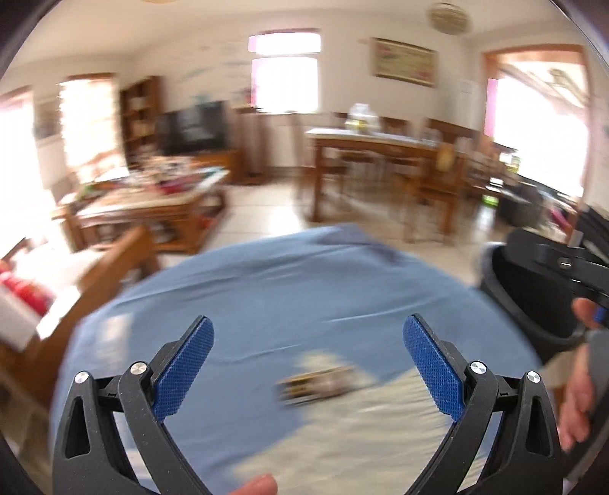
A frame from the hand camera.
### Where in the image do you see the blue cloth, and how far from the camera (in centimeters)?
(286, 297), 26cm

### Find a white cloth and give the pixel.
(343, 438)

